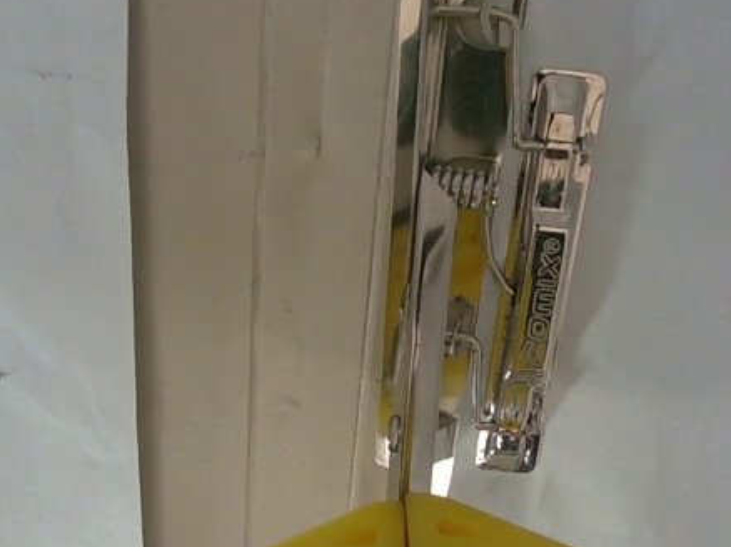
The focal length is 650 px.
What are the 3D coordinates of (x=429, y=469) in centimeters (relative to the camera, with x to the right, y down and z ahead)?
(1.0, 3.2, 10.4)

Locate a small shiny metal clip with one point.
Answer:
(508, 284)

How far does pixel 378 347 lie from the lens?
111 mm

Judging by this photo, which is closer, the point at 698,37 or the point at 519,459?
the point at 698,37

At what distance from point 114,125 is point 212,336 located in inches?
1.47

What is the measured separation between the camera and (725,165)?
96 mm

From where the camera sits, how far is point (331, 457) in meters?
0.12

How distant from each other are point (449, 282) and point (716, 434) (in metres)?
0.06

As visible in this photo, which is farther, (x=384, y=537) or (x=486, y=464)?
(x=486, y=464)

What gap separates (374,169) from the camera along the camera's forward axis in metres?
0.10

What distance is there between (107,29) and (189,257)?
0.120 feet

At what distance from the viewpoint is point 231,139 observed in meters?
0.10

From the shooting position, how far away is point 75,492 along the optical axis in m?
0.13

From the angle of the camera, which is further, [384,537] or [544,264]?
[544,264]

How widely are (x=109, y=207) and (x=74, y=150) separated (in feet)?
0.03

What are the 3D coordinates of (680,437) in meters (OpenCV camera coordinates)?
(0.055, 0.029, 0.110)

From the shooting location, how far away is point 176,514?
4.94 inches

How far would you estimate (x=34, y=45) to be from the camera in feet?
0.34
